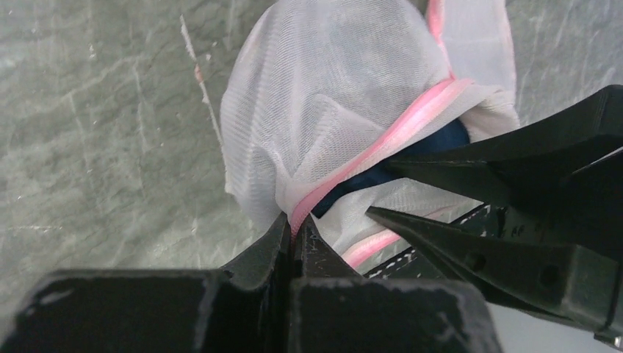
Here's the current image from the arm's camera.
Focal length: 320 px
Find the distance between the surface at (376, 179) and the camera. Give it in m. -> Roughly 0.200 metres
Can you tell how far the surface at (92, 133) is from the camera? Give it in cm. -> Roughly 16.7 centimetres
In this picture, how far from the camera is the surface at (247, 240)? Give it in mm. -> Roughly 219 millimetres
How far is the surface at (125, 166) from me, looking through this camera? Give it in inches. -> Roughly 7.0 inches
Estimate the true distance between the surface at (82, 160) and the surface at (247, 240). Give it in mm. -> Roughly 107 millimetres
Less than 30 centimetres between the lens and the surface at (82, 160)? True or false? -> True
